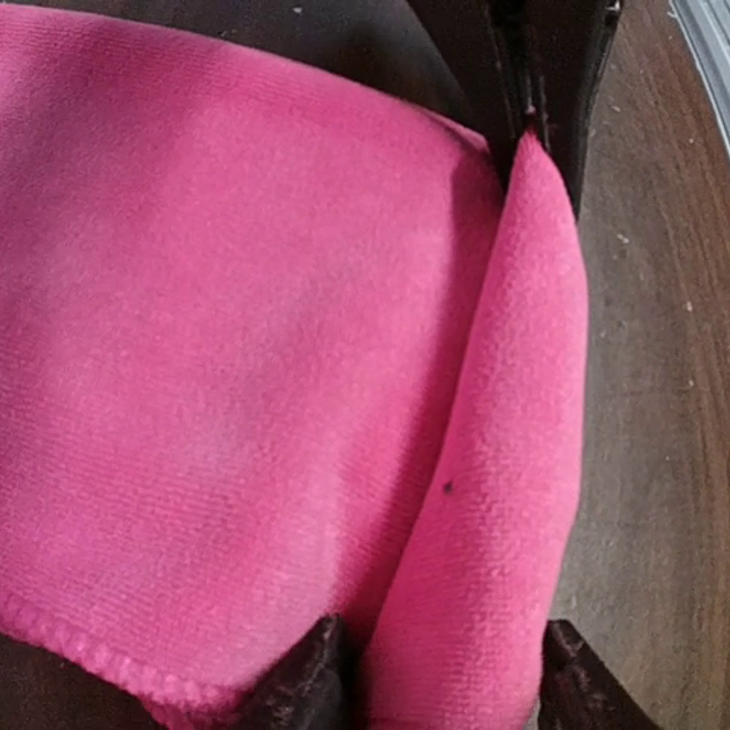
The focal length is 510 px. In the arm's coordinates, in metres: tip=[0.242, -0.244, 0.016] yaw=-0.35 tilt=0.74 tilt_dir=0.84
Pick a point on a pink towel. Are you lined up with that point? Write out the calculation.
Pink towel: at (263, 345)
Spot straight below the gripper: (443, 645)
Error right in the image ≈ -0.037 m
Error up in the image ≈ 0.058 m
Image right, in the arm's axes = (cos(yaw), sin(yaw)) = (cos(-0.35), sin(-0.35)) = (0.939, -0.343)
Image up, in the arm's axes = (-sin(yaw), cos(yaw)) = (0.343, 0.939)
Move = error right × image right + error up × image up = -0.037 × (0.939, -0.343) + 0.058 × (0.343, 0.939) = (-0.015, 0.067) m
Target = tip + move = (0.242, -0.244) + (-0.015, 0.067) = (0.227, -0.177) m
Distance to move = √((-0.015)² + 0.067²) = 0.069 m
Lined up (within 0.02 m)? 0.069 ≥ 0.02, so no
